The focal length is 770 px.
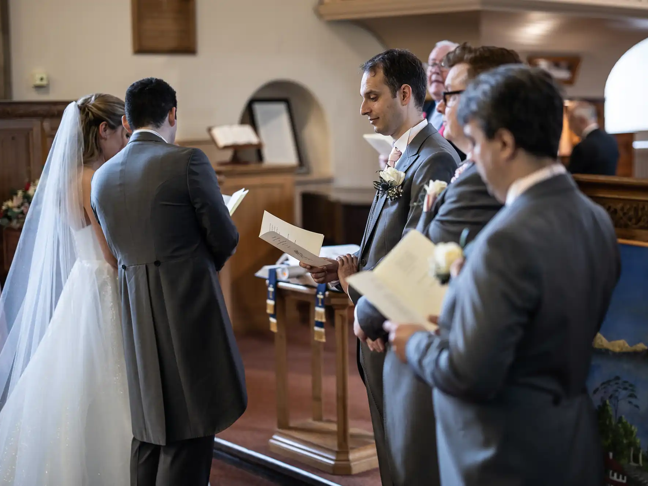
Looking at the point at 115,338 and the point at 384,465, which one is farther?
the point at 115,338

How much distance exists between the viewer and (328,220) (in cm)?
723

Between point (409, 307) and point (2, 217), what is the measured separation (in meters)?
4.16

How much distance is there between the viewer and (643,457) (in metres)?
2.34

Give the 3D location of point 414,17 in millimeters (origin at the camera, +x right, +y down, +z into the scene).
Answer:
(777, -1927, 6571)

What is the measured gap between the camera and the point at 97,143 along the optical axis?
299 centimetres

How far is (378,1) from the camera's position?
6540mm

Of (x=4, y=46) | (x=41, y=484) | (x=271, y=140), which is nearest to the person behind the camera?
(x=41, y=484)

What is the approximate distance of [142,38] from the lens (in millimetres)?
6435

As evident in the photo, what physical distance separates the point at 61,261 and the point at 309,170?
15.5ft

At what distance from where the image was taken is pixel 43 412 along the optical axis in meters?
2.94

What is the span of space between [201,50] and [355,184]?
1.99 meters

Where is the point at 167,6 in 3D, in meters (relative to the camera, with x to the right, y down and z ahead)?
(-1.31, -1.99, 6.47)

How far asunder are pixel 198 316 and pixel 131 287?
263 mm

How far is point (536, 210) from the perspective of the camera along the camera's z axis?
1394 millimetres

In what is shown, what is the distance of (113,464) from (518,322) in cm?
212

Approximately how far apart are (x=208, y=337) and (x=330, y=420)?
1.47 m

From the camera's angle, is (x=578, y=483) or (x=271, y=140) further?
(x=271, y=140)

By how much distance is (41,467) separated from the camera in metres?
2.90

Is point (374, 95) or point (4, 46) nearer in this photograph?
point (374, 95)

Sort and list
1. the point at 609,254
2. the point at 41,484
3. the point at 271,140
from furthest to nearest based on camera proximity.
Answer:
the point at 271,140 > the point at 41,484 > the point at 609,254

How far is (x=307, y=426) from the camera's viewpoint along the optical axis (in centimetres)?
387

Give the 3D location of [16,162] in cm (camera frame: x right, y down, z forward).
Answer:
(-227, -60, 572)
